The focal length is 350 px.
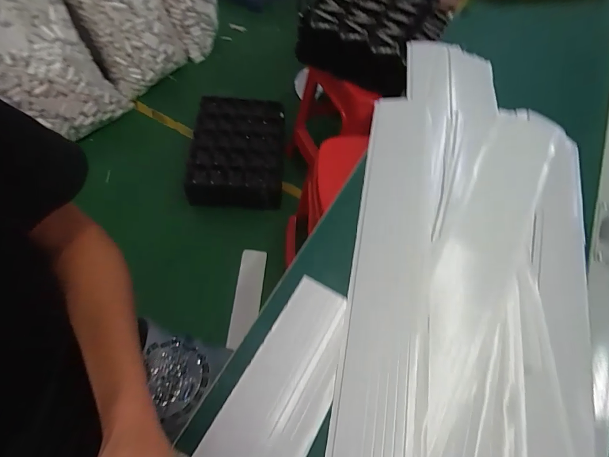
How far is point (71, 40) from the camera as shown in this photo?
4.016 feet

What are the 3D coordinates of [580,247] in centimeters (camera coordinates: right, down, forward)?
(33.5, 2.3, 42.8)

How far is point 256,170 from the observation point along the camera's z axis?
1.261 meters

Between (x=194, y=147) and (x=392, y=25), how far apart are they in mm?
779

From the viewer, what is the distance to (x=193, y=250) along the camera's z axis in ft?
4.493

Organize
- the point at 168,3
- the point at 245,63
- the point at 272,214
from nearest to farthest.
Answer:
the point at 272,214 → the point at 168,3 → the point at 245,63

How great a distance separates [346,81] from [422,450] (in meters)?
0.904

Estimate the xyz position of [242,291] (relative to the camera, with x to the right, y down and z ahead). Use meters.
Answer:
(-0.210, 0.212, 1.189)

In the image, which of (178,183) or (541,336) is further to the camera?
(178,183)

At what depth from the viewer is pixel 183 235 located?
1372mm

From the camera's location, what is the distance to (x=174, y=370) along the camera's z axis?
0.488 meters

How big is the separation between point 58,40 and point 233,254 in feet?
3.086

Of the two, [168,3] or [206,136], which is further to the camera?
[168,3]

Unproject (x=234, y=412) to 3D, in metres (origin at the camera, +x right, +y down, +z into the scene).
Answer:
(-0.088, 0.233, 0.445)

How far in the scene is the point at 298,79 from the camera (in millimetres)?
1874

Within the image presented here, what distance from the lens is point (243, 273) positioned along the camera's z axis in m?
1.209

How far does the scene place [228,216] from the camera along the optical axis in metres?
1.349

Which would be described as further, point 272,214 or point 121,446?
point 272,214

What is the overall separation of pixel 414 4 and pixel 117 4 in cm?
105.4

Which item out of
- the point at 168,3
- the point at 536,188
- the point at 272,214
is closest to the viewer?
the point at 536,188

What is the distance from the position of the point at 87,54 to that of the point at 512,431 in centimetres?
160.5

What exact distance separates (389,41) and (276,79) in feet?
3.672

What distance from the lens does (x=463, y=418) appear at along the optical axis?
310 mm
